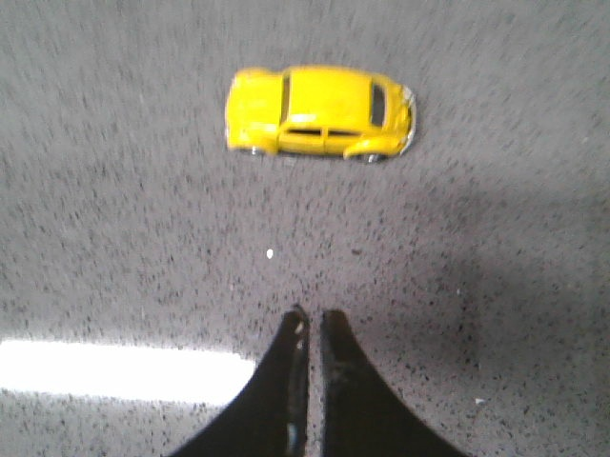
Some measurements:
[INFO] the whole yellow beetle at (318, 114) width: 4.9 centimetres
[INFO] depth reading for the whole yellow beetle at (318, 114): 24.6 centimetres
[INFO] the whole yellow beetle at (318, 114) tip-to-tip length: 11.0 centimetres
